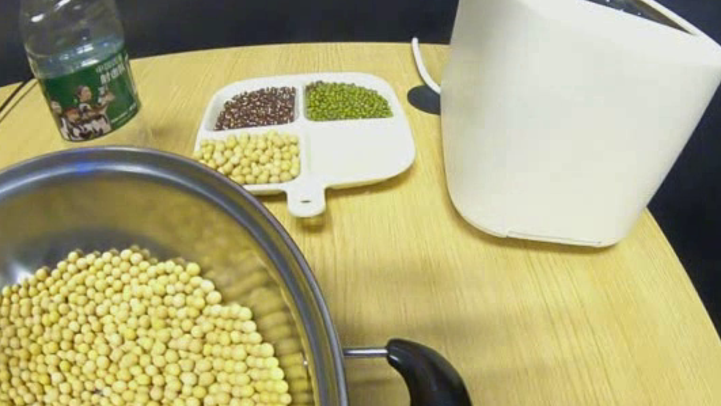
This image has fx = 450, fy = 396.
[request] The white toaster seen at (573, 105) is how far from the pot seen at (78, 200)? Tell me briefly.
[reply] Somewhere around 24.6cm.
[request] Can you tell how far the pot seen at (78, 200) is from the camera? Answer in a sentence.
[reply] It's 19.5cm away.
[request] Which one is farther, camera-wise: the spot at pixel (209, 116) or the white toaster seen at (573, 105)? Answer in a sentence.
[reply] It's the spot at pixel (209, 116).
[request] From the camera's viewpoint, is the spot at pixel (413, 220) closer in than the spot at pixel (63, 193)? (Y/N)
[reply] N
